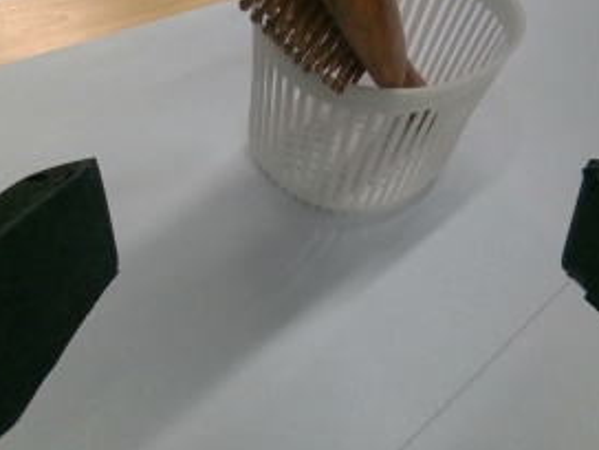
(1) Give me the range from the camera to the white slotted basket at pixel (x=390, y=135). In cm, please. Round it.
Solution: around 20 centimetres
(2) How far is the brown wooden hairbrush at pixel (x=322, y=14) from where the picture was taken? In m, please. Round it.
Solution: around 0.15 metres
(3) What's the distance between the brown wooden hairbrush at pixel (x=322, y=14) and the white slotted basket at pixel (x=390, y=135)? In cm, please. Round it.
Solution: around 7 centimetres
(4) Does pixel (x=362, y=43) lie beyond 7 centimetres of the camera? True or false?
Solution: true
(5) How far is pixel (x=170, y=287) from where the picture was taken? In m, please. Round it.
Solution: around 0.22 metres
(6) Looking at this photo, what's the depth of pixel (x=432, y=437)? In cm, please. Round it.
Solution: around 20 centimetres
